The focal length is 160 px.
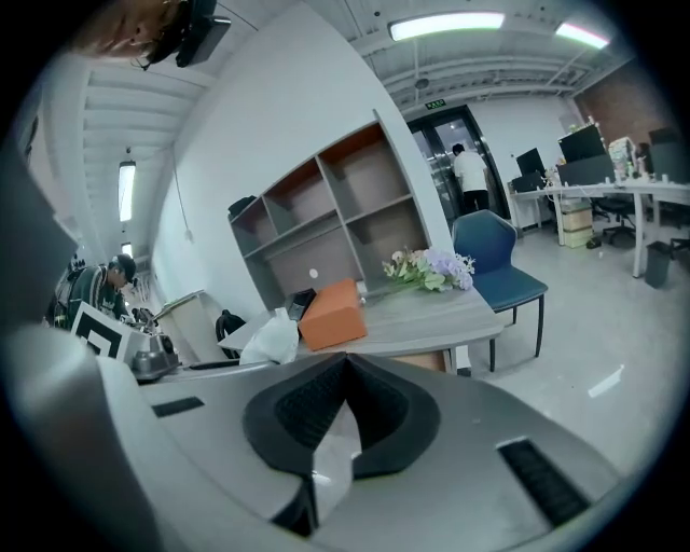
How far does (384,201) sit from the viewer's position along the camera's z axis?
61.4cm

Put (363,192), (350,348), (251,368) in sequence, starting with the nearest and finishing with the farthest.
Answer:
(251,368) → (350,348) → (363,192)

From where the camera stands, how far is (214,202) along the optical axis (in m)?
0.950

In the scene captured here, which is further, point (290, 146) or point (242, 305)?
point (242, 305)

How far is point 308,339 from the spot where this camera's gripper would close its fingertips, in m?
0.281

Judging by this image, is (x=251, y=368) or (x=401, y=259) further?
(x=401, y=259)

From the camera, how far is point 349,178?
2.067 ft

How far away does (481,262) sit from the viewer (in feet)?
2.879

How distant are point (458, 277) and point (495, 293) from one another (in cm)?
61.6

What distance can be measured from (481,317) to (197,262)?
2060mm

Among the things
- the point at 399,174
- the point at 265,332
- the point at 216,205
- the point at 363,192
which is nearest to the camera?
the point at 265,332

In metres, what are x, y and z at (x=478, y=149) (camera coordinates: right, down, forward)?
(2.506, -2.297, 2.113)

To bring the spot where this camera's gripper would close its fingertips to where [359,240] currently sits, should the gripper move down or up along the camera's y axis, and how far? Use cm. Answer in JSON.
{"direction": "up", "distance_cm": 17.4}

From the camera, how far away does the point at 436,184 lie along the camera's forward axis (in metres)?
2.629

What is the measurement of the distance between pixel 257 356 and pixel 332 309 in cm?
21.9

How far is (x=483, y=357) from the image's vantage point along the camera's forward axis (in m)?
0.759

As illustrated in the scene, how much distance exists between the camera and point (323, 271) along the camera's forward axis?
810mm

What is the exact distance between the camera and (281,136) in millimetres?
642

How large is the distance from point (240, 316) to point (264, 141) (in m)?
1.323

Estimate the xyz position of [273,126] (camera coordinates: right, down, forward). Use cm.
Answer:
(-38.1, -75.1, 63.6)

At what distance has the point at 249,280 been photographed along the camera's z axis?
3.378 feet

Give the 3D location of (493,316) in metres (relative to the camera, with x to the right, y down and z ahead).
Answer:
(0.267, 0.084, 0.228)

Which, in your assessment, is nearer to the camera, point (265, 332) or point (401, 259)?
point (265, 332)

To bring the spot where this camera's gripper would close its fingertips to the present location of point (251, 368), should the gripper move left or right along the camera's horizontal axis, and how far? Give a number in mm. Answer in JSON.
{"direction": "left", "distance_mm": 74}

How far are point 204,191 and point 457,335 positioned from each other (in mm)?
1682

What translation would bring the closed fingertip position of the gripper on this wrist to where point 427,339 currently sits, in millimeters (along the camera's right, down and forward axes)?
(154, 71, 154)

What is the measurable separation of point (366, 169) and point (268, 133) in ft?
1.922
